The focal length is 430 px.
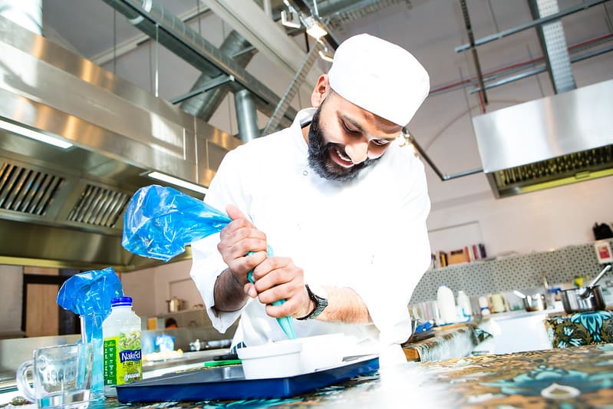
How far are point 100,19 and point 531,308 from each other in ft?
18.3

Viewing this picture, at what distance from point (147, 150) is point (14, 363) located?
1371 mm

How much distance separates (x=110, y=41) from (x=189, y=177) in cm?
410

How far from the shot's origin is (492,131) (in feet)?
9.79

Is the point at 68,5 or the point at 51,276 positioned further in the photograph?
the point at 51,276

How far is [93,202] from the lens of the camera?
2.62 m

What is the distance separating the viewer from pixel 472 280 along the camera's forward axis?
17.4ft

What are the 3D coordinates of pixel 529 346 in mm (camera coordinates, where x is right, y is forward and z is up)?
(1794, 3469, -1140)

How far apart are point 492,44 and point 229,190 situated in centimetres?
563

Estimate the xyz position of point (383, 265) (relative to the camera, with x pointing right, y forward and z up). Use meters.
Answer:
(0.19, 1.05, -0.15)

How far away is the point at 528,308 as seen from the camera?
4051 mm

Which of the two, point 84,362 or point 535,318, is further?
point 535,318

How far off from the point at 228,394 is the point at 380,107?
0.78 meters

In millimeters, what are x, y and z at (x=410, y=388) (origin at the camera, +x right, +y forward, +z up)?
(112, 465, -198)

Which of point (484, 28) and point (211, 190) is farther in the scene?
point (484, 28)

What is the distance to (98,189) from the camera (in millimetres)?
2525

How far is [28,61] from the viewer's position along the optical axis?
169 cm

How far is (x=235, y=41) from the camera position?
3.73m

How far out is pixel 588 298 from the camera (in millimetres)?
2373

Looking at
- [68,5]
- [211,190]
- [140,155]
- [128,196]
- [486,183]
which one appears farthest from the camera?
[486,183]

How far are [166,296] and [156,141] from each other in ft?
19.7

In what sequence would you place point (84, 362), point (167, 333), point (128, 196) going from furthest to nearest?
point (167, 333)
point (128, 196)
point (84, 362)

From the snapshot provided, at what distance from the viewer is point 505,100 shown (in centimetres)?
586
